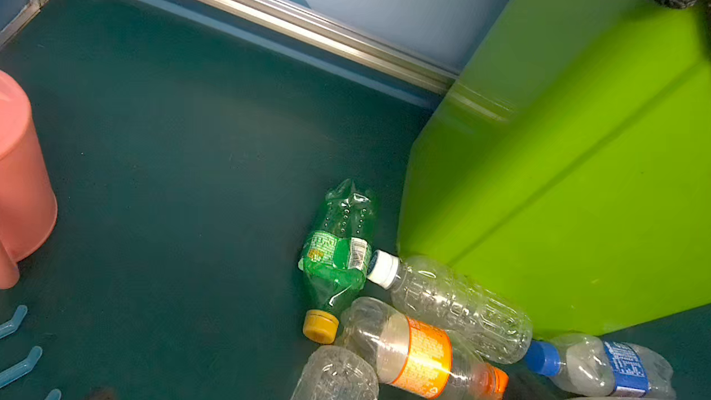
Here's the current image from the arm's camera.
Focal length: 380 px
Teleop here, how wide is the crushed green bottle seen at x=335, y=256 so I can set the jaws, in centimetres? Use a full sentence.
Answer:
The physical width of the crushed green bottle seen at x=335, y=256 comes out to 6.3 cm.
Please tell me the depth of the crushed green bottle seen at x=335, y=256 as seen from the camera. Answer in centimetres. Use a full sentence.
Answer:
The crushed green bottle seen at x=335, y=256 appears at a camera distance of 36.9 cm.
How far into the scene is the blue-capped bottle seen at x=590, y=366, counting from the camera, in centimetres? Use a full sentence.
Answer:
The estimated depth of the blue-capped bottle seen at x=590, y=366 from the camera is 38.1 cm.
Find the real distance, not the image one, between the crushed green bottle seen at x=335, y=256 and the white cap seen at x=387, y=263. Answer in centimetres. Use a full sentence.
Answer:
Between the crushed green bottle seen at x=335, y=256 and the white cap seen at x=387, y=263, the distance is 5.2 cm.
